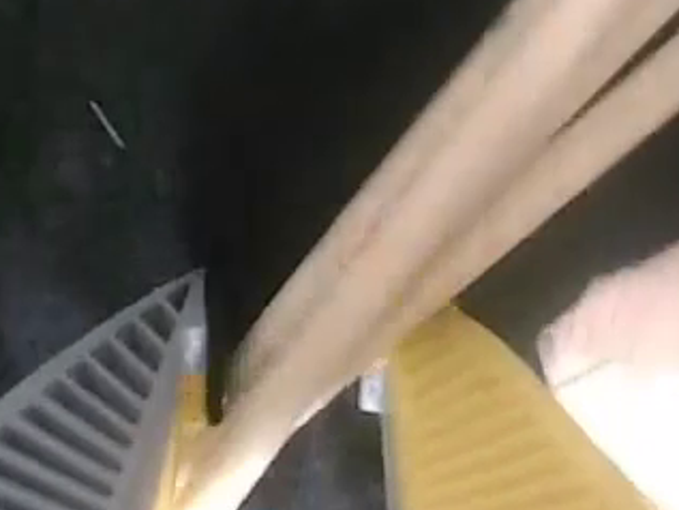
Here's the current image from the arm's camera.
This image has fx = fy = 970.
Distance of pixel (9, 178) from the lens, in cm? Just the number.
12.7
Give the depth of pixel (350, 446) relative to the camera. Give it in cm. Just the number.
14.4
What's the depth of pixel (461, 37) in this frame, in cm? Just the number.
11.2
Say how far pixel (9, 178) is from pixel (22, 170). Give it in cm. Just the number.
0.2
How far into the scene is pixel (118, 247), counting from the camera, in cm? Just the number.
13.1
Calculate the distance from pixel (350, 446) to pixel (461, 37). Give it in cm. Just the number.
6.3
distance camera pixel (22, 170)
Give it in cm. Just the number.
12.7
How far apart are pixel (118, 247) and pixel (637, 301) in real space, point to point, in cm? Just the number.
6.9
